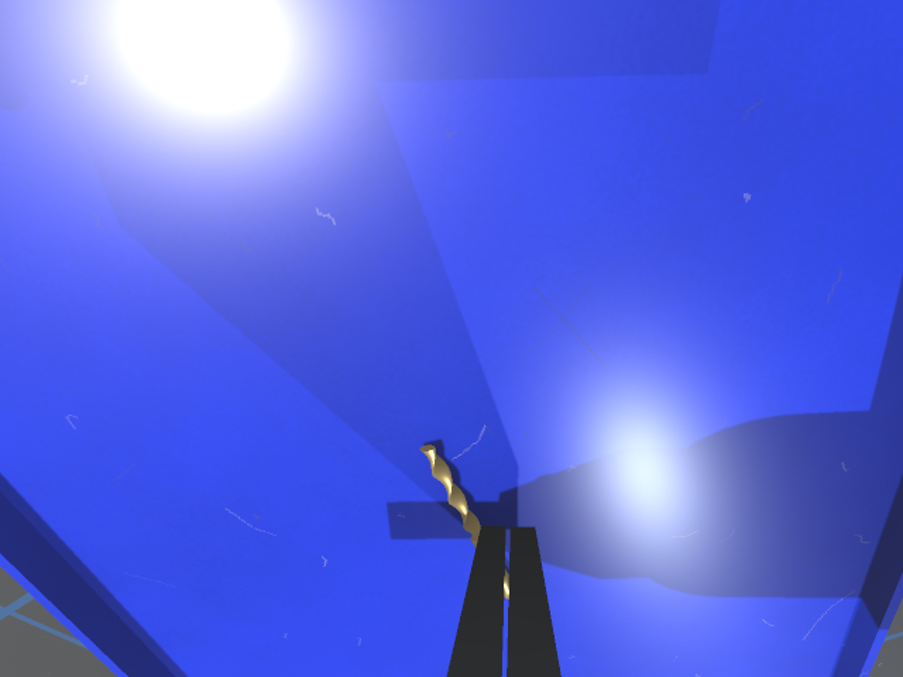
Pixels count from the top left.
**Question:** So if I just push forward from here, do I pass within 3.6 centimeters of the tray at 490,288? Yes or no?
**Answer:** No

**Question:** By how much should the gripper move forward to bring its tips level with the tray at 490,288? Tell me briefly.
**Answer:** Around 0.9 centimeters forward.

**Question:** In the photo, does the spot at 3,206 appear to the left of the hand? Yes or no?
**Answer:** Yes

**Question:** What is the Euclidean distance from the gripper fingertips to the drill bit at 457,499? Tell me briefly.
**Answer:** About 1.5 centimeters straight-line.

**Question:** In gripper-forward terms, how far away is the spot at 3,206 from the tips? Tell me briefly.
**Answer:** Something like 0.7 centimeters.

